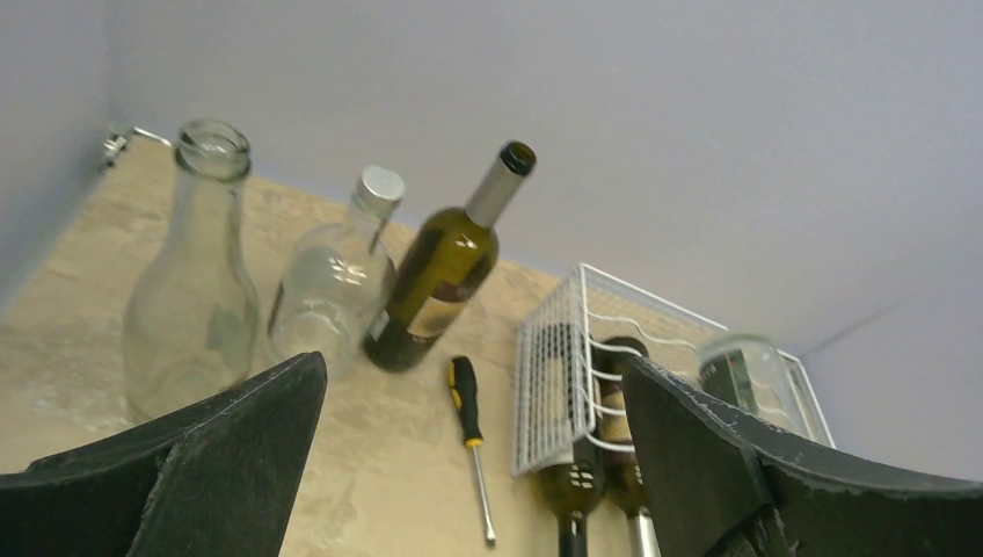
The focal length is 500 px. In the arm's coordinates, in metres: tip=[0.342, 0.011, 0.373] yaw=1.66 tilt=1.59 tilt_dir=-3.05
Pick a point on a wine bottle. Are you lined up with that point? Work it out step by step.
Wine bottle: at (191, 290)
Going straight down, the gripper lands: below the image
Offset right in the image ≈ -0.108 m
Offset up in the image ≈ 0.102 m
Image right, in the arm's axes = (cos(yaw), sin(yaw)) = (cos(1.66), sin(1.66)) = (-0.089, 0.996)
Image up, in the arm's axes = (-sin(yaw), cos(yaw)) = (-0.996, -0.089)
Move = offset right × image right + offset up × image up = -0.108 × (-0.089, 0.996) + 0.102 × (-0.996, -0.089) = (-0.092, -0.117) m
New position = tip + move = (0.342, 0.011) + (-0.092, -0.117) = (0.250, -0.106) m
Distance to move = √((-0.092)² + (-0.117)²) = 0.149 m
Lined up (within 0.02 m)? 0.149 ≥ 0.02, so no
